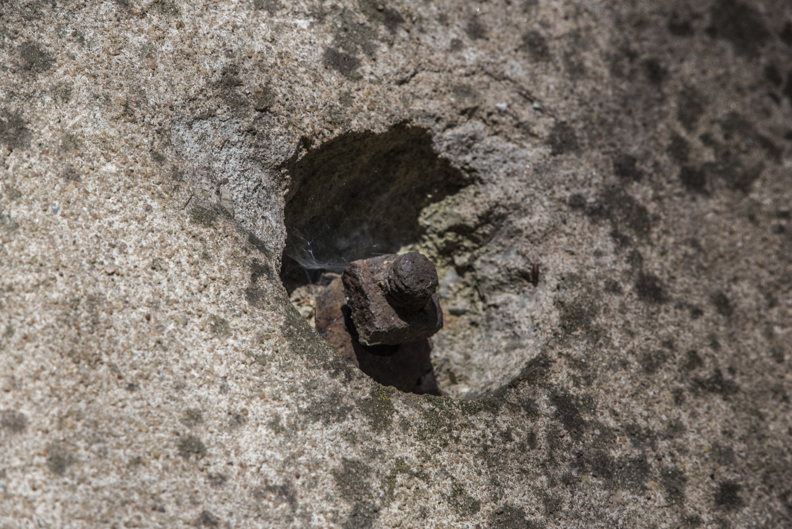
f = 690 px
<question>What's the actual width across the rusty bolt (metres)?</question>
<answer>0.016m</answer>
<question>How far is the rusty bolt from where the picture was taken?
1: 0.187m 2: 0.322m</question>
<answer>1</answer>
<question>Guess how far the recessed hole in concrete near column 361, row 227 is from the lens.
1: 0.229m 2: 0.384m 3: 0.642m 4: 1.074m</question>
<answer>1</answer>
<question>Estimate the real-world distance between the recessed hole in concrete near column 361, row 227 and the rusty bolt near column 412, row 281.
1: 0.048m 2: 0.080m</question>
<answer>1</answer>
